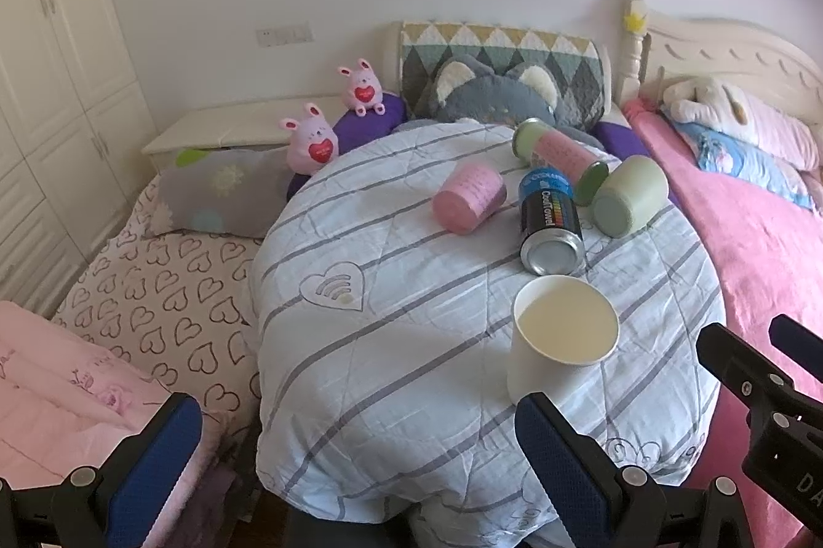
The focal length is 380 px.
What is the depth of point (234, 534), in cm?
80.4
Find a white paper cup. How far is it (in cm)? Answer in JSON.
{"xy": [571, 330], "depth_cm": 20.9}
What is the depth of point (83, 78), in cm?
127.7
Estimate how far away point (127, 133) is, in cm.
164.1
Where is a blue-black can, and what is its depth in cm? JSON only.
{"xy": [550, 219], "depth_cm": 31.2}
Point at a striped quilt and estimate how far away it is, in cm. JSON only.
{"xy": [382, 319], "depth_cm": 33.3}
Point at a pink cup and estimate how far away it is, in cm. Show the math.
Position in the image: (472, 191)
Edge pixels: (448, 177), (488, 217)
Apparent span = sqrt((488 - 448)**2 + (217 - 177)**2) = 57 px
Actual span ~ 5.9 cm
Distance = focal length * actual span / apparent span = 380 * 5.9 / 57 = 39.3 cm
